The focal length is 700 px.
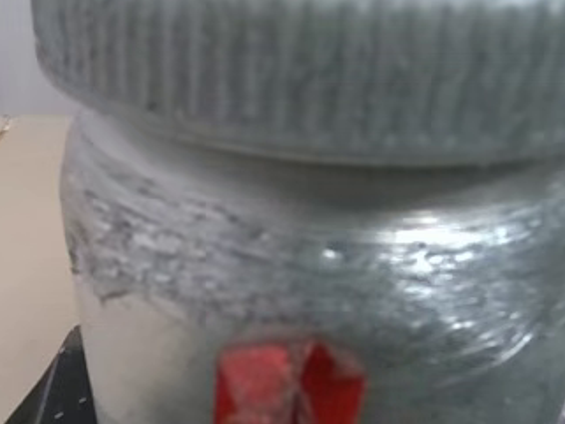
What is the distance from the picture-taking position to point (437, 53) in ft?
0.169

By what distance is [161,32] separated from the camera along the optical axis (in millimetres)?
53

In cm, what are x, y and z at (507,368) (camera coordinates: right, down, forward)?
(1.8, 1.3, 5.6)

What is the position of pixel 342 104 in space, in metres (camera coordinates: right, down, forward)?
(0.004, -0.008, 0.052)

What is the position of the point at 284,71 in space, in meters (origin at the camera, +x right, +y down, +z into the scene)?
(0.000, -0.010, 0.052)

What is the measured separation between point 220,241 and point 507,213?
0.89 inches

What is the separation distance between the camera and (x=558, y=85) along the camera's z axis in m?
0.055

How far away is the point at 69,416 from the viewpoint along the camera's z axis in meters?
0.065

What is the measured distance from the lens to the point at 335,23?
51mm

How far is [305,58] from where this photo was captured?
0.168 feet

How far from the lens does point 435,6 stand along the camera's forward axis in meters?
0.051

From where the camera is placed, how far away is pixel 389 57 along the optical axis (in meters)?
0.051

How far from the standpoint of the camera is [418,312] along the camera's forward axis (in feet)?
0.179
